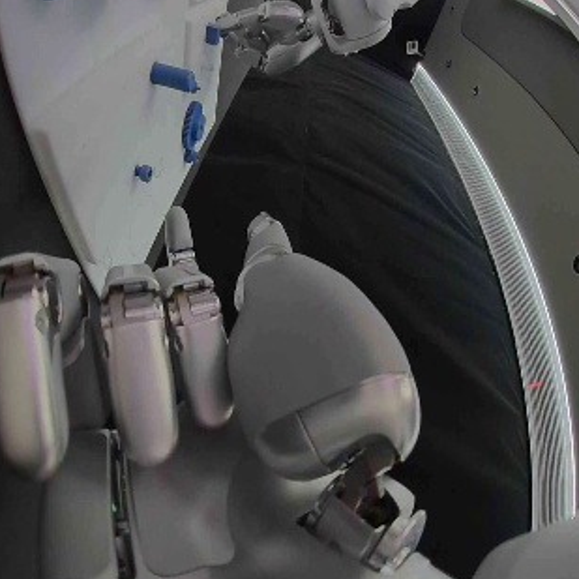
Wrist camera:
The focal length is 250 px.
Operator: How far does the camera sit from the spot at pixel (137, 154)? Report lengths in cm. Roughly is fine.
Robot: Around 18 centimeters
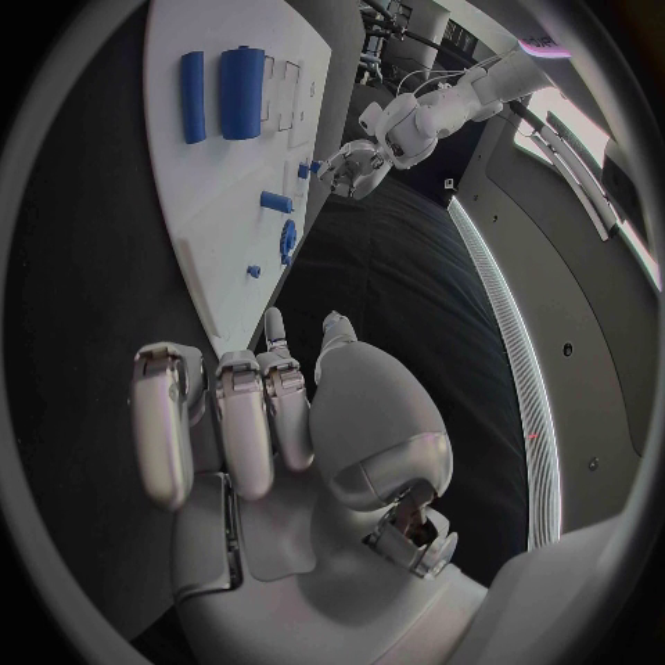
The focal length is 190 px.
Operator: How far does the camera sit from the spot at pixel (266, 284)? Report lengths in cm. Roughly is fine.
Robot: Around 32 centimeters
